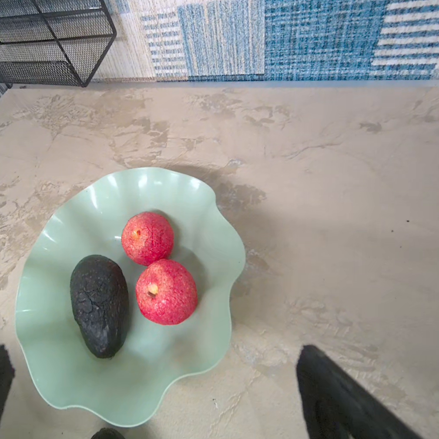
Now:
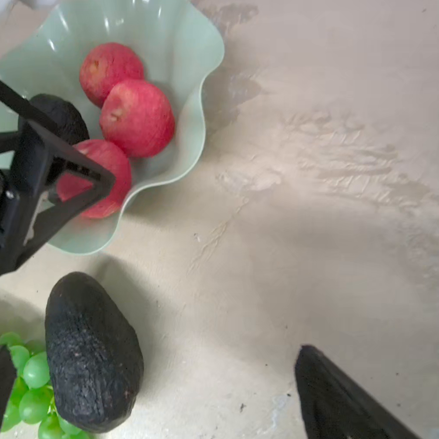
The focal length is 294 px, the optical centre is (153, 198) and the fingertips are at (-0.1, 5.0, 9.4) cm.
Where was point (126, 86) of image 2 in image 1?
[163, 269]
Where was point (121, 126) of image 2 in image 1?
[158, 301]
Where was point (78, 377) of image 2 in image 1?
out of view
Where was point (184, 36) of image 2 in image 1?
[210, 232]
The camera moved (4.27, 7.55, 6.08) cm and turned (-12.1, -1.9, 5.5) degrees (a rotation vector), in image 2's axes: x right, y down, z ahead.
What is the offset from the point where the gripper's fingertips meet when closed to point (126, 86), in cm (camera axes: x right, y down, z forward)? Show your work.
In image 1: (163, 269)
Lens distortion: small, but non-square pixels can throw off triangulation
Depth: about 22.1 cm
Right of the camera: about -2.1 cm
Down from the camera: about -7.9 cm
From the fingertips = (right, down, depth) - fingertips = (-2.1, -7.9, 22.1) - (-0.1, 5.0, 9.4) = (-2.0, -12.9, 12.7) cm
Between the fingers? no
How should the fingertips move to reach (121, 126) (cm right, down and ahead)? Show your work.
In image 1: (158, 301)
Lens distortion: small, but non-square pixels can throw off triangulation
Depth: about 21.8 cm
Right of the camera: about -2.4 cm
Down from the camera: about -5.0 cm
From the fingertips = (right, down, depth) - fingertips = (-2.4, -5.0, 21.8) - (-0.1, 5.0, 9.4) = (-2.3, -10.0, 12.4) cm
Between the fingers? no
